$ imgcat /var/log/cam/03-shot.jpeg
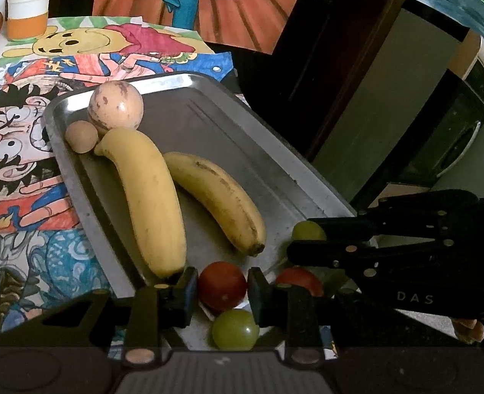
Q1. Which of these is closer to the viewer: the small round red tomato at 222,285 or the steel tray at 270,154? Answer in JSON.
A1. {"value": "small round red tomato"}

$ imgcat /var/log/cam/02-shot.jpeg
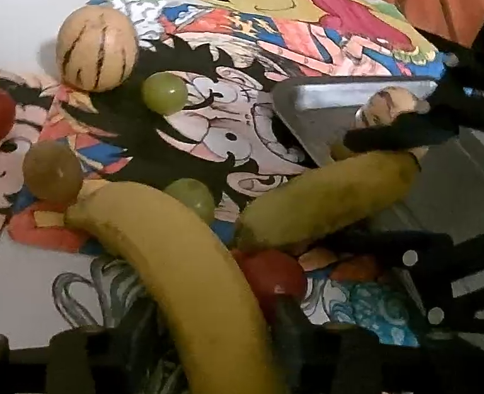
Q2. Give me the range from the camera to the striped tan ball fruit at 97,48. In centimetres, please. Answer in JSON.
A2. {"value_cm": 24.9}

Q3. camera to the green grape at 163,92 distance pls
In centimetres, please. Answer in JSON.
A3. {"value_cm": 26.3}

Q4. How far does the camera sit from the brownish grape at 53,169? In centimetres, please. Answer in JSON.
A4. {"value_cm": 18.8}

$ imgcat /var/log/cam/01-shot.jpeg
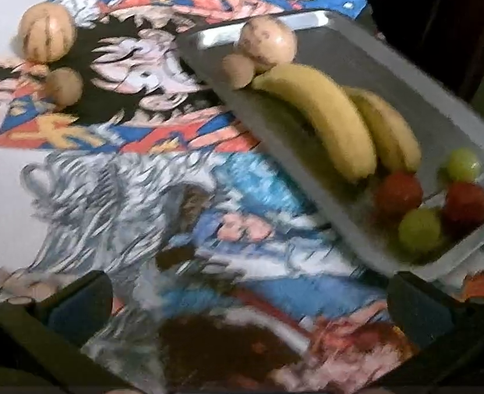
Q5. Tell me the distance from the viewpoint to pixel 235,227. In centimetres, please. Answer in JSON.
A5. {"value_cm": 24.1}

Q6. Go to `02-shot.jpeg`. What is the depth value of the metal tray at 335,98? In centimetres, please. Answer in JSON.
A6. {"value_cm": 33.7}

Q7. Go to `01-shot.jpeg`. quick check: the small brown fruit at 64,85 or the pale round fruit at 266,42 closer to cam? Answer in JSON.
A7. {"value": "small brown fruit"}

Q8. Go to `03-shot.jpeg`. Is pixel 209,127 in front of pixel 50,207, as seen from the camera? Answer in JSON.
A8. {"value": false}

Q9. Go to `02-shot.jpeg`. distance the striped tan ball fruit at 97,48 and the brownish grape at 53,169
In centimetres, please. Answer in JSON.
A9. {"value_cm": 9.5}

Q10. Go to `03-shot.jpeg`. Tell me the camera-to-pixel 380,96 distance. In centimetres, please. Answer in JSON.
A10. {"value_cm": 68.1}

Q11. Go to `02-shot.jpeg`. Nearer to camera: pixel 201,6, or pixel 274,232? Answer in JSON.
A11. {"value": "pixel 274,232"}

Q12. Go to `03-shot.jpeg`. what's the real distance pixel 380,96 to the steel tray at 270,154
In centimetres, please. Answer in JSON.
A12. {"value_cm": 58.5}

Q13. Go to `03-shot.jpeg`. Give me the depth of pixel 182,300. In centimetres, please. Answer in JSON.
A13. {"value_cm": 10.2}

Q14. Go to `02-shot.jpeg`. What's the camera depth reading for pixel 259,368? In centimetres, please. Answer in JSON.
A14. {"value_cm": 13.5}

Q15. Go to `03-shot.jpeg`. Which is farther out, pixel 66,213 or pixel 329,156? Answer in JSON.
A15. {"value": "pixel 329,156"}

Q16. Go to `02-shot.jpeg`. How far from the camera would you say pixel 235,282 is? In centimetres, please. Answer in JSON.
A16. {"value_cm": 15.3}

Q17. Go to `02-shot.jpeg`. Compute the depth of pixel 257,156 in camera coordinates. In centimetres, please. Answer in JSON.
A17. {"value_cm": 27.3}

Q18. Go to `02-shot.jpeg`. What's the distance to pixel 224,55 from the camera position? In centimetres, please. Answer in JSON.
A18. {"value_cm": 35.5}

